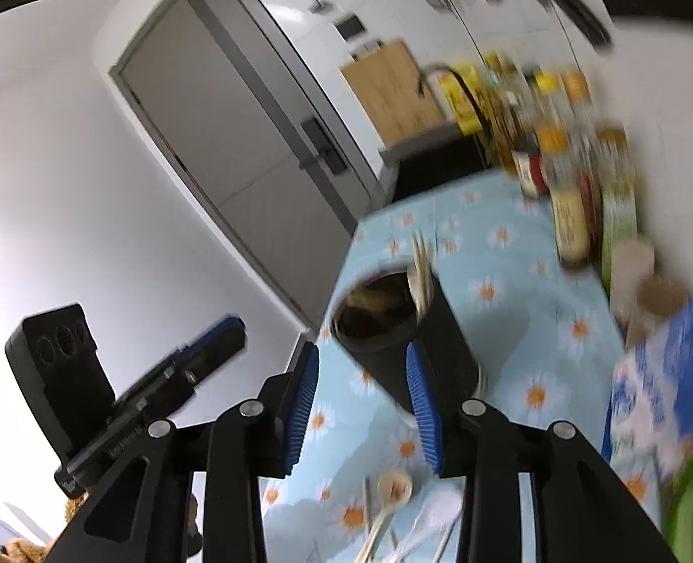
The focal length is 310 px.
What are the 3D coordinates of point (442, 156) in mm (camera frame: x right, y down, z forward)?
(346, -455, 1029)

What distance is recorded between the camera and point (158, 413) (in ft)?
0.406

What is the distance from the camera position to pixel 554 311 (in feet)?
1.068

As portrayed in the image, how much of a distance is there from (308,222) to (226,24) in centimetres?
104.9

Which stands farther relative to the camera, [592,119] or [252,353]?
[252,353]

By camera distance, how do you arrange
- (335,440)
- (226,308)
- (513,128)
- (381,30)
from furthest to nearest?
1. (226,308)
2. (381,30)
3. (513,128)
4. (335,440)

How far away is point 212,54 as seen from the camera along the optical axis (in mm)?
992

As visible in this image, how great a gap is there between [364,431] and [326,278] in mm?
1401

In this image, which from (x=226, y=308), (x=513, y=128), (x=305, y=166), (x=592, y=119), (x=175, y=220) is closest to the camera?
(x=592, y=119)

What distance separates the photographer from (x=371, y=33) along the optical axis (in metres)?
0.844

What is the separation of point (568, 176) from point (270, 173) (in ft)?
4.307

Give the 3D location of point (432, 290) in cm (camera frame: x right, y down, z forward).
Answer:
(7.0, 0.8, 24.7)

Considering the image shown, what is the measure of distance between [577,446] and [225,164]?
160.2 cm

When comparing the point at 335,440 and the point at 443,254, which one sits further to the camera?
the point at 443,254

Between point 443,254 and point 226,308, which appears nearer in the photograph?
point 443,254

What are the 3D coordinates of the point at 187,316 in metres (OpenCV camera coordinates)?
(-0.795, 0.177, 1.403)

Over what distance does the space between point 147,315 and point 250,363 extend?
2.158 feet

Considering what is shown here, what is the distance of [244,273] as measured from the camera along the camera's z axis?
70.77 inches

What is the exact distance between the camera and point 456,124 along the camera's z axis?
0.992 m

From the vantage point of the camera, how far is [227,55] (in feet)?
3.255

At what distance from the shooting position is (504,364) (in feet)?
1.054

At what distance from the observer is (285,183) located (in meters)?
1.388

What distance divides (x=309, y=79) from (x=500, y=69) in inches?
34.32
